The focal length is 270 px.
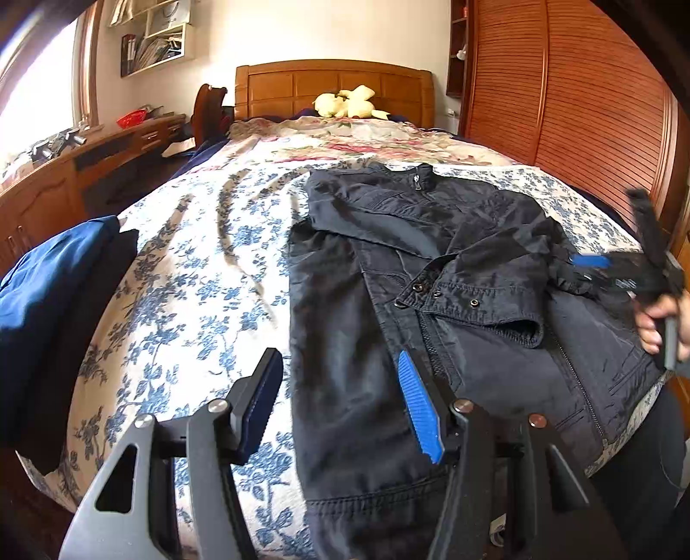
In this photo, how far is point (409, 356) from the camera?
111 millimetres

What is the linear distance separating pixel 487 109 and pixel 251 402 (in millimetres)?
1831

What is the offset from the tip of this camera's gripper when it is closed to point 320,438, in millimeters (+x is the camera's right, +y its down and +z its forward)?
(-12, 45, -8)

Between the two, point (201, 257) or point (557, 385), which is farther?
point (201, 257)

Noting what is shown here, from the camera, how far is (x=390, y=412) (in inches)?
5.65

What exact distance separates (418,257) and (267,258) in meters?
0.190

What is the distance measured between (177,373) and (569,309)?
0.399 meters

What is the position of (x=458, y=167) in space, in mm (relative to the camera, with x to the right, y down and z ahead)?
(387, -401, 766)

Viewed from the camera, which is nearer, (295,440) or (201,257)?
(295,440)

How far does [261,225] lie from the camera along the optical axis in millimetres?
395

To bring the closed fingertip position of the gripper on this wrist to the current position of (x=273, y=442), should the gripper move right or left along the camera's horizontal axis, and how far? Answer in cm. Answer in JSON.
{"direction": "left", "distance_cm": 4.1}

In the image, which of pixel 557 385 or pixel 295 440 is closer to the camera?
pixel 295 440

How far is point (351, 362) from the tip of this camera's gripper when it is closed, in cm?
5.1

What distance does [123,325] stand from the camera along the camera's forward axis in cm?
20.6

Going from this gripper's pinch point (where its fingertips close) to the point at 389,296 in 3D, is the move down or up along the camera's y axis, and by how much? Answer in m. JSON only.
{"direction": "up", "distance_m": 0.026}

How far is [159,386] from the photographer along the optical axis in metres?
0.160

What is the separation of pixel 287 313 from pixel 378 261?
12.6cm

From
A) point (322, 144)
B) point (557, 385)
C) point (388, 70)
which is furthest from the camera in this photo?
point (388, 70)

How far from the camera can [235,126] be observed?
124.4 centimetres

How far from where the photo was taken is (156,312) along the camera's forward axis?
0.227m

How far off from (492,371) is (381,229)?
25.1cm

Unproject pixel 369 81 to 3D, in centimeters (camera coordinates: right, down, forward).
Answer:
(19.0, -146.9, 146.7)

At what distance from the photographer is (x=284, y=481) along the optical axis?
115 mm

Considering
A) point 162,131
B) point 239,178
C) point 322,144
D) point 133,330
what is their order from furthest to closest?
point 162,131, point 322,144, point 239,178, point 133,330

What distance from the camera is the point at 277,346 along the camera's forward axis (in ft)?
0.683

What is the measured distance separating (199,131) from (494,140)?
5.236 ft

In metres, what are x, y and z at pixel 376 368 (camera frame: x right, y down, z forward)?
(0.023, 0.056, 0.174)
